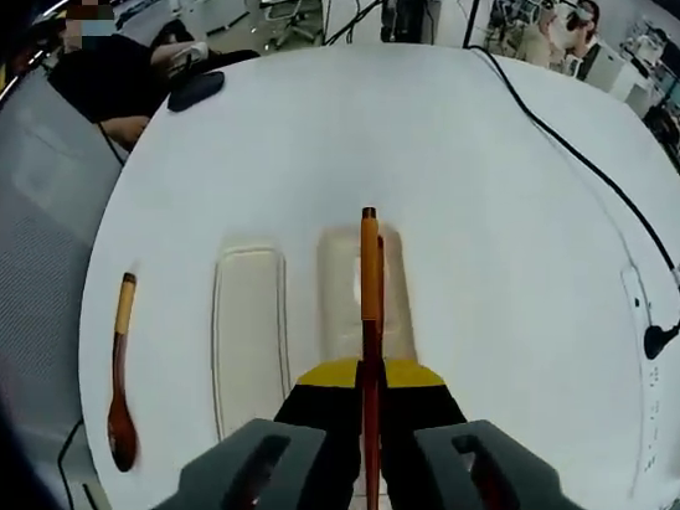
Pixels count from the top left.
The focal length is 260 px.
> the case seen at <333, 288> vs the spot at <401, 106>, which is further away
It would be the spot at <401, 106>.
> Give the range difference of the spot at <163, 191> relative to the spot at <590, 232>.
About 2.4 inches.
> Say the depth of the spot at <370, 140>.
Close to 8.9 inches.
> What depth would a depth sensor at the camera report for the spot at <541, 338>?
I'd say 5.5 inches.
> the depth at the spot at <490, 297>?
About 6.2 inches.
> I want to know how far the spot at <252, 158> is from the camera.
9.1 inches, roughly.
